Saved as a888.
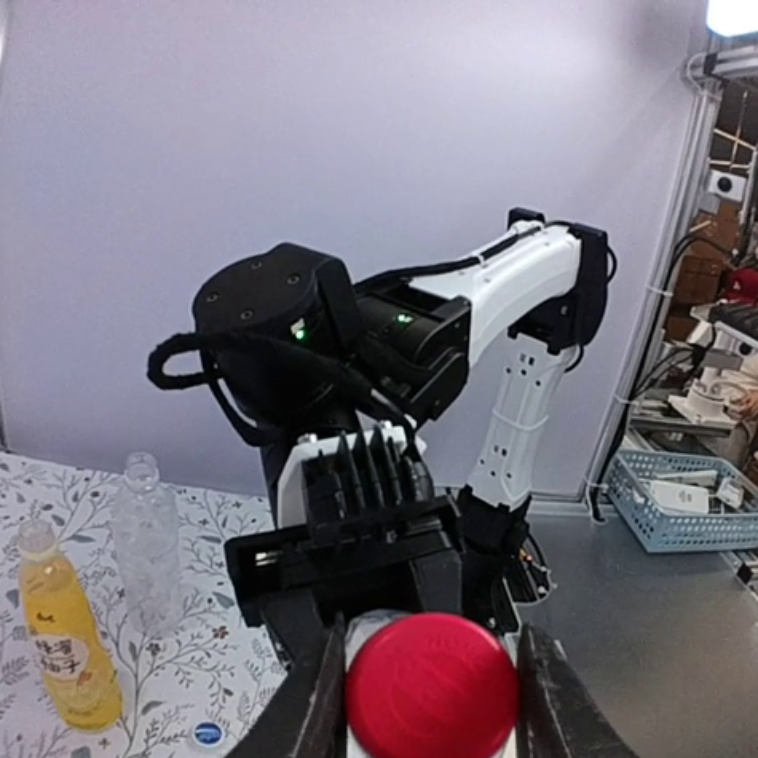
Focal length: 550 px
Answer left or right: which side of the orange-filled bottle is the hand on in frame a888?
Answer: right
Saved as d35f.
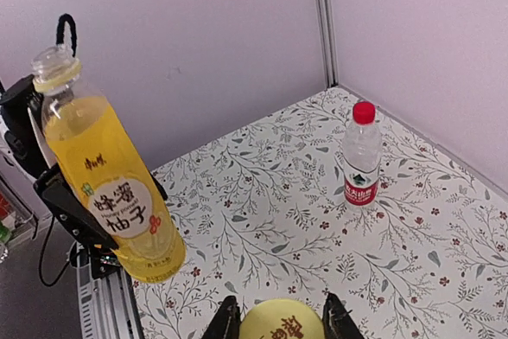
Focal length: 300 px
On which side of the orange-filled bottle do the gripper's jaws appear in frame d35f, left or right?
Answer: right
